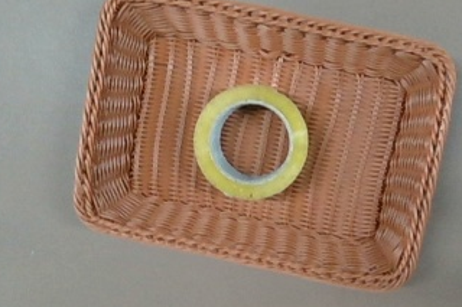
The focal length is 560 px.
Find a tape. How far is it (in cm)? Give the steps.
Pixel: (241, 186)
Endpoints: (194, 141), (308, 141)
Size in the image = 308 − 194 = 114 px
Physical size ≈ 11.2 cm
Distance from the camera = focal length × physical size / size in the image = 560 × 11.2 / 114 = 55.0 cm
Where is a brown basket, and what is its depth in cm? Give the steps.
Pixel: (373, 92)
Endpoints: (87, 100), (436, 174)
Size in the image = √((436 − 87)² + (174 − 100)²) = 357 px
Physical size ≈ 34.3 cm
Distance from the camera = focal length × physical size / size in the image = 560 × 34.3 / 357 = 53.8 cm
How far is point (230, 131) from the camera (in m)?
0.596
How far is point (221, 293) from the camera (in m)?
0.616
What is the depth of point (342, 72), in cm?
58.4
